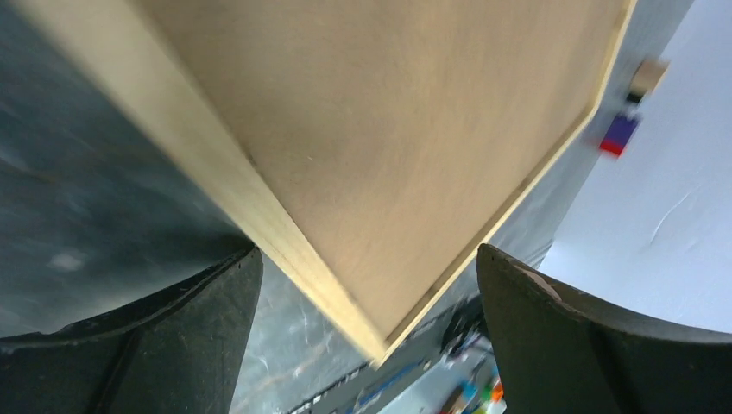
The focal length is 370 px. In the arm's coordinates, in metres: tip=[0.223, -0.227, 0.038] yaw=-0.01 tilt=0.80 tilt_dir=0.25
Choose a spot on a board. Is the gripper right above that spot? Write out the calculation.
Board: at (367, 121)
Going straight down, the gripper lands at: (320, 220)
Error right in the image ≈ 0.028 m
Error up in the image ≈ 0.038 m
Image right, in the arm's axes = (cos(yaw), sin(yaw)) = (cos(-0.01), sin(-0.01)) = (1.000, -0.010)
Image up, in the arm's axes = (-sin(yaw), cos(yaw)) = (0.010, 1.000)
Move = error right * image right + error up * image up = 0.028 * (1.000, -0.010) + 0.038 * (0.010, 1.000) = (0.028, 0.038) m
New position = tip + move = (0.223, -0.227) + (0.028, 0.038) = (0.251, -0.189) m
Distance to move = sqrt(0.028^2 + 0.038^2) = 0.047 m
Lined up (within 0.02 m)? 0.047 >= 0.02, so no
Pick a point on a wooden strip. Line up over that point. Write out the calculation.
Wooden strip: at (100, 30)
Going straight down, the gripper lands at: (320, 220)
Error right in the image ≈ -0.052 m
Error up in the image ≈ 0.089 m
Image right, in the arm's axes = (cos(yaw), sin(yaw)) = (cos(-0.01), sin(-0.01)) = (1.000, -0.010)
Image up, in the arm's axes = (-sin(yaw), cos(yaw)) = (0.010, 1.000)
Move = error right * image right + error up * image up = -0.052 * (1.000, -0.010) + 0.089 * (0.010, 1.000) = (-0.051, 0.090) m
New position = tip + move = (0.223, -0.227) + (-0.051, 0.090) = (0.172, -0.137) m
Distance to move = sqrt((-0.051)^2 + 0.090^2) = 0.103 m
Lined up before moving (within 0.02 m)? 0.103 >= 0.02, so no
